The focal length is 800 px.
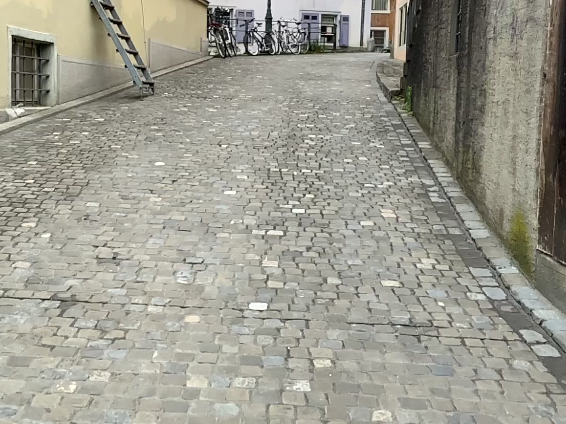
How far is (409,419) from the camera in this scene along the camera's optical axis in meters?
3.07

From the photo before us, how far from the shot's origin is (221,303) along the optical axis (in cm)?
406

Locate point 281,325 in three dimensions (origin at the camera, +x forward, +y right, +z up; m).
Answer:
(3.84, -0.01, -0.53)

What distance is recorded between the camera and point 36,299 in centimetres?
397

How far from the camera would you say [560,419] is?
3.14m

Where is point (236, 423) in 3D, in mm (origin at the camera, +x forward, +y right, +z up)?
(2954, -170, -761)

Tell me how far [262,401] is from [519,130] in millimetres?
2467

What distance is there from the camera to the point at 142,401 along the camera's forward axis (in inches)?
121

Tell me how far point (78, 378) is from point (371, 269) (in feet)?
6.63

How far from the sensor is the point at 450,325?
400cm

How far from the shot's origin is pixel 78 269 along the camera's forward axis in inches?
173

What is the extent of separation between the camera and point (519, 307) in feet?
14.2

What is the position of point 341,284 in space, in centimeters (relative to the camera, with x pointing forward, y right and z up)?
(444, 32, -39)

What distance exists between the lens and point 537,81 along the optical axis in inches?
171
